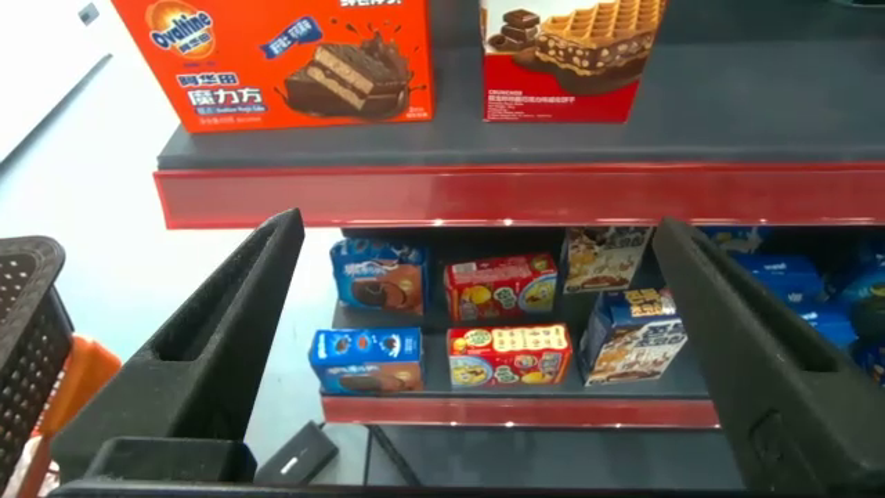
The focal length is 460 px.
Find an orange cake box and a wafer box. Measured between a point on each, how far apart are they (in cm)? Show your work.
Orange cake box: at (263, 62), depth ≈ 27.4 cm
Wafer box: at (567, 47), depth ≈ 26.1 cm
Difference across the image ≈ 17.7 cm
Depth difference = 27.4 - 26.1 = 1.3 cm
Straight-line distance = √(difference across the image² + depth difference²) = √(17.7² + 1.3²) = 17.7 cm
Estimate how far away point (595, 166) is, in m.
0.28
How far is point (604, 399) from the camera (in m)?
0.58
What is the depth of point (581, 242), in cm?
59.5
